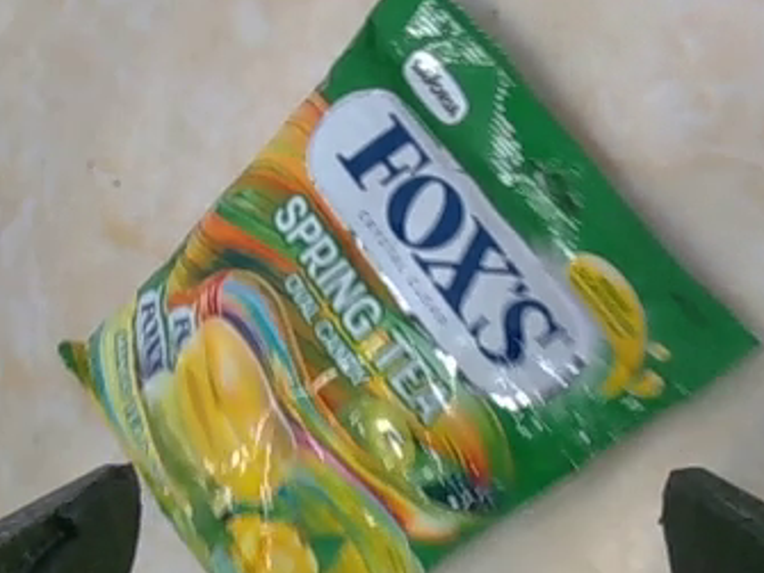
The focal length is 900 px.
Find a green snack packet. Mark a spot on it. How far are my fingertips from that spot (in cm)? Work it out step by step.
Where the fingertips would meet: pixel (401, 469), depth ≈ 14.9 cm
Green snack packet: pixel (420, 311), depth ≈ 22.5 cm
Forward = object depth - fingertip depth = 22.5 - 14.9 = 7.6 cm
Right of the fingertips ≈ 0.3 cm
Down from the fingertips ≈ -2.9 cm
Straight-line distance = √(forward² + right² + down²) = √(7.6² + 0.3² + (-2.9)²) = 8.1 cm
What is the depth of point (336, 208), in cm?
23.7
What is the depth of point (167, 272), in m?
0.27
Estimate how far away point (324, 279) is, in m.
0.23
